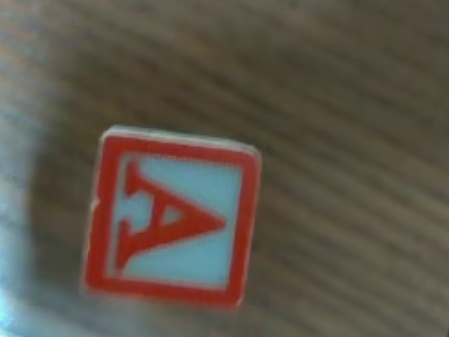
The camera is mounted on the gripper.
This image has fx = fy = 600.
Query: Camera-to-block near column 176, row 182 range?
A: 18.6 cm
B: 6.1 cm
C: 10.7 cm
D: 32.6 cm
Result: C
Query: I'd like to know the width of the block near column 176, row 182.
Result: 2.9 cm
